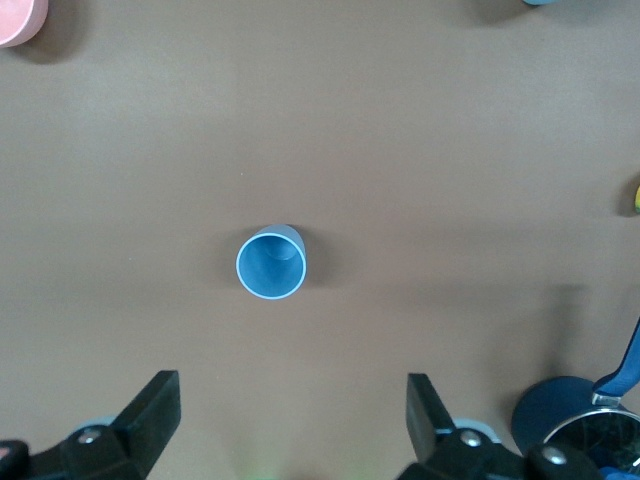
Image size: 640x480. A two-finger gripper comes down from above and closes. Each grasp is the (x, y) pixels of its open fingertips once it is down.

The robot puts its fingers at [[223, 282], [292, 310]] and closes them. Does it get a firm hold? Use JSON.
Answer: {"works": false, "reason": "slips"}

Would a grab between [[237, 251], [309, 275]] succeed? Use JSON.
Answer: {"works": true}

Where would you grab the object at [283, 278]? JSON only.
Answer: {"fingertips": [[239, 245], [309, 275]]}

